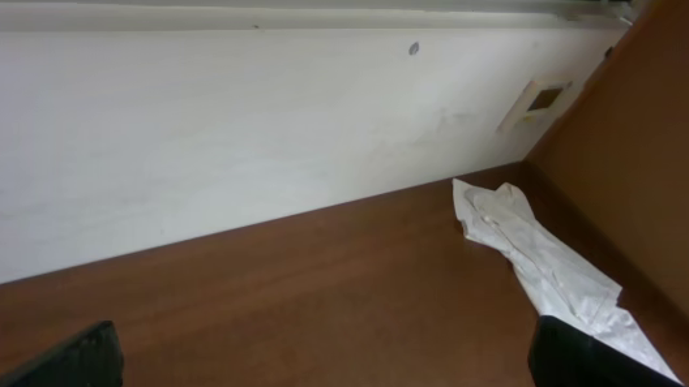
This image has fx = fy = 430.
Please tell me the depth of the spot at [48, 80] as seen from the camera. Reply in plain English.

The range from the camera to the spot at [48, 80] is 0.381 m.

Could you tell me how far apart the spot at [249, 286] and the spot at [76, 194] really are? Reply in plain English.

The spot at [249, 286] and the spot at [76, 194] are 0.274 m apart.

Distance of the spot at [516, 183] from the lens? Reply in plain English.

The range from the camera to the spot at [516, 183] is 1.035 m.

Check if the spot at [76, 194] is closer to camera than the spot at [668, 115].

yes

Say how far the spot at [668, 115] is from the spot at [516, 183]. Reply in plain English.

Between the spot at [668, 115] and the spot at [516, 183], the distance is 0.320 m.

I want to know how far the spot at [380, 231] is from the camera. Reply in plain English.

The z-distance from the camera to the spot at [380, 231] is 0.804 m.

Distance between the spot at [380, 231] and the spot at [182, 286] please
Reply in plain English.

The direct distance between the spot at [380, 231] and the spot at [182, 286] works out to 0.365 m.

